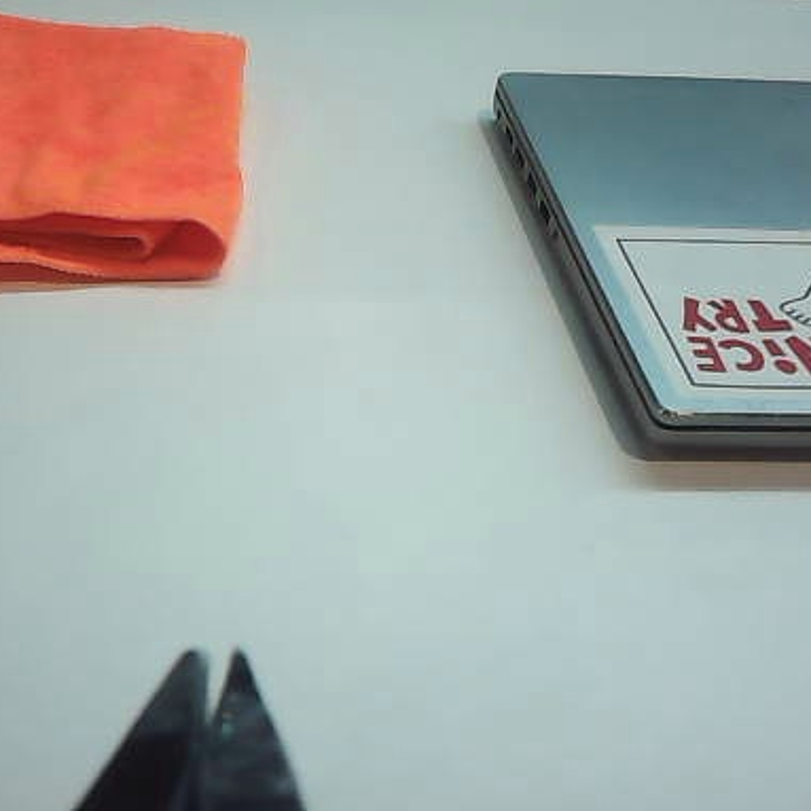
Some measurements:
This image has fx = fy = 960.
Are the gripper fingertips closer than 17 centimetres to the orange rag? no
